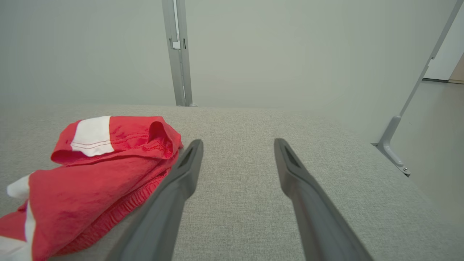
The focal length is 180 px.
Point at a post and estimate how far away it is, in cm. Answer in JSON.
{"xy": [178, 51], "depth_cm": 68.1}
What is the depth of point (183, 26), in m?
0.642
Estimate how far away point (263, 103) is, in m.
0.794
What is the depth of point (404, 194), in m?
0.258
